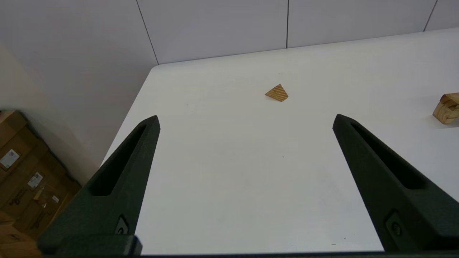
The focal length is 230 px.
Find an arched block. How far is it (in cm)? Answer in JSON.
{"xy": [445, 113], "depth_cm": 37.9}
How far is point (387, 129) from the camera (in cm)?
39.6
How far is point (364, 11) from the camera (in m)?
0.643
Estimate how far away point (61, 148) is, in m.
1.046
